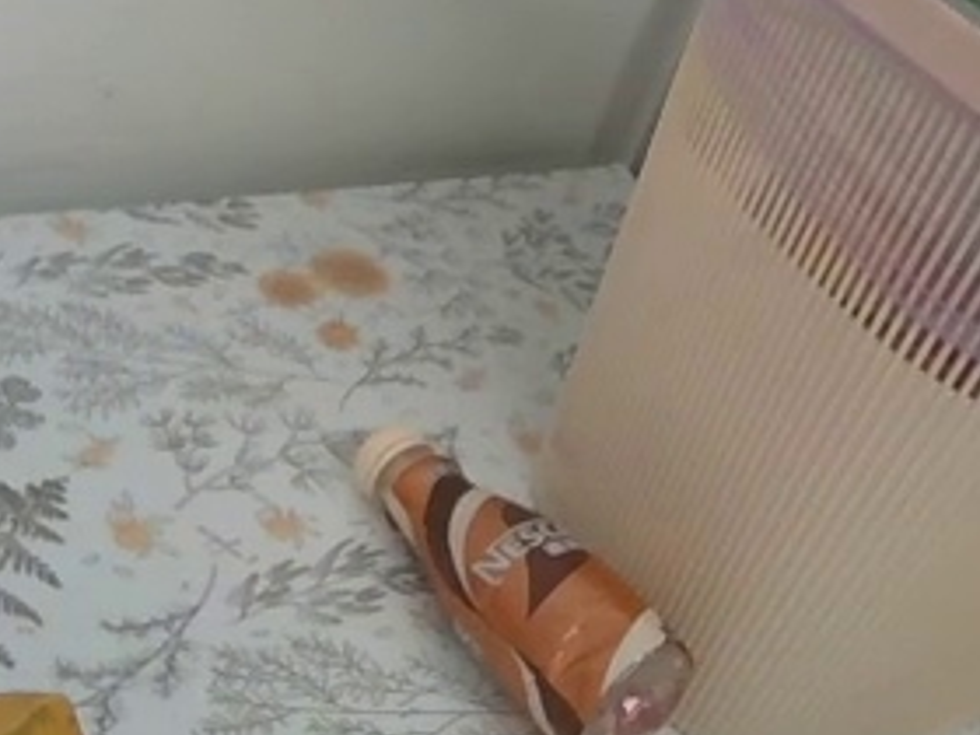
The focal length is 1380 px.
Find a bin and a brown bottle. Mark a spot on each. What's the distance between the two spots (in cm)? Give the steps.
Bin: at (932, 456), depth ≈ 45.0 cm
Brown bottle: at (516, 589), depth ≈ 50.0 cm
Difference in the image plane ≈ 15.1 cm
Depth difference = 50.0 - 45.0 = 5.0 cm
Total distance = sqrt(difference in the image plane^2 + depth difference^2) = sqrt(15.1^2 + 5.0^2) = 15.9 cm
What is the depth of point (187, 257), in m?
0.670
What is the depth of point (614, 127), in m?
0.998
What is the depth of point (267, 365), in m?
0.626
